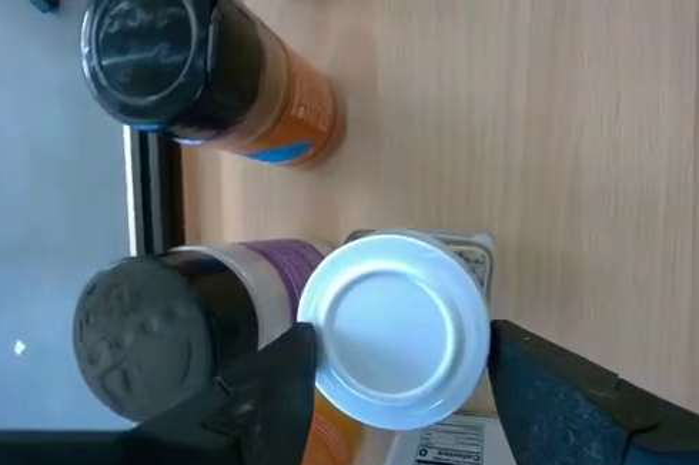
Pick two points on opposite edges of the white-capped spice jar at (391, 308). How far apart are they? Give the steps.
True size ~ 4.3 cm
Edges: (370, 234), (424, 425)
Apparent size = sqrt((424 - 370)**2 + (425 - 234)**2) = 198 px
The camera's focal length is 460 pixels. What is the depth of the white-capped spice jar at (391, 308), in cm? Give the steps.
Depth = focal length * true size / apparent size = 460 * 4.3 / 198 = 10.0 cm
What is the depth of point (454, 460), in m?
0.159
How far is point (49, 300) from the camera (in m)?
0.321
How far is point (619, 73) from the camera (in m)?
0.181
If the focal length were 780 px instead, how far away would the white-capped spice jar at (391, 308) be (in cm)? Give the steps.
Depth = focal length * true size / apparent size = 780 * 4.3 / 198 = 16.9 cm
